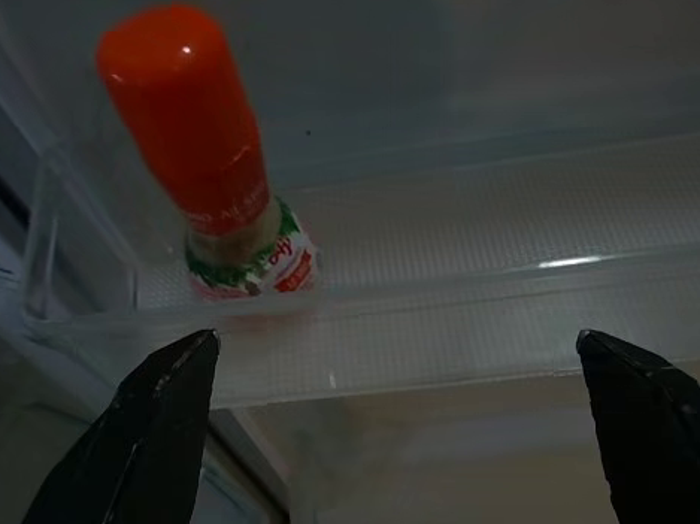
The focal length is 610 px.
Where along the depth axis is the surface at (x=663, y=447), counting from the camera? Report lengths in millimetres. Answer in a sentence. The range from the camera to the surface at (x=663, y=447) is 78 millimetres.
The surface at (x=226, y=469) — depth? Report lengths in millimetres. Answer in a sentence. As far as I can tell, the surface at (x=226, y=469) is 557 millimetres from the camera.
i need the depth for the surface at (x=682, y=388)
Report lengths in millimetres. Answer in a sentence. Seen from the camera, the surface at (x=682, y=388) lies at a depth of 81 millimetres.
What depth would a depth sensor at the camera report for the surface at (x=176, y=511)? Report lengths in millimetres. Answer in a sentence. The depth of the surface at (x=176, y=511) is 84 millimetres.
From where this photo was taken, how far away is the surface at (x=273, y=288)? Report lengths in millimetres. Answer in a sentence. The surface at (x=273, y=288) has a depth from the camera of 224 millimetres.
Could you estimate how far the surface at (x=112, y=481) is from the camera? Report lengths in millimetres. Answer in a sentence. From where the picture was taken, the surface at (x=112, y=481) is about 69 millimetres away.
